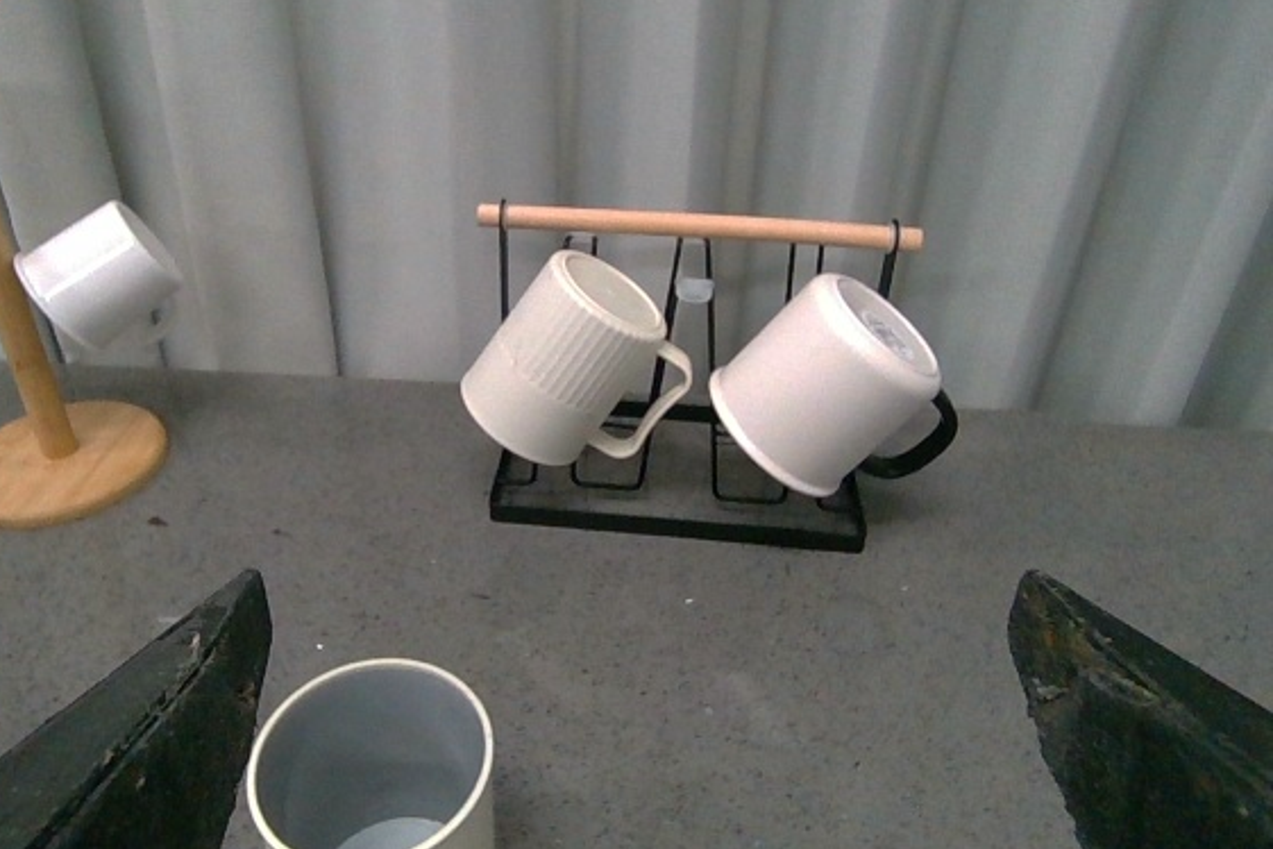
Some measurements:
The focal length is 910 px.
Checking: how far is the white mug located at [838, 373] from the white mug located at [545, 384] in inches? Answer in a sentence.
Going straight from the white mug located at [838, 373] to the white mug located at [545, 384] covers 5.9 in.

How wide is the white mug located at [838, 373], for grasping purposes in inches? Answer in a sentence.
The real-world width of the white mug located at [838, 373] is close to 4.3 in.

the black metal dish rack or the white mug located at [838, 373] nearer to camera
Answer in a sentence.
Of the two, the black metal dish rack and the white mug located at [838, 373], the one nearest the camera is the white mug.

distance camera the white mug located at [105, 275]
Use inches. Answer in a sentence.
Along the camera's viewing axis, the white mug located at [105, 275] is 20.6 in out.

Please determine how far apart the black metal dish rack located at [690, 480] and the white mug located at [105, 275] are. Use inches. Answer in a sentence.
The 3D distance between the black metal dish rack located at [690, 480] and the white mug located at [105, 275] comes to 14.8 in.

